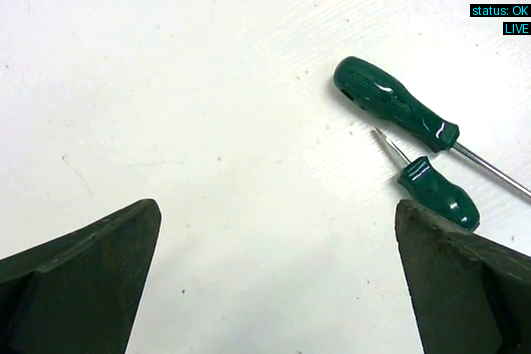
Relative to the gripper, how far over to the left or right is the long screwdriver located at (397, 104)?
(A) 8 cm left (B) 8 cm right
B
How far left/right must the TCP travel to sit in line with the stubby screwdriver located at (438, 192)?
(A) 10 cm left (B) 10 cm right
B
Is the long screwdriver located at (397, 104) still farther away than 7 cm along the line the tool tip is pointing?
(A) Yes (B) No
A
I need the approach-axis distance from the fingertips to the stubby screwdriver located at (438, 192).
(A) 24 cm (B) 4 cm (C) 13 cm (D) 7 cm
D
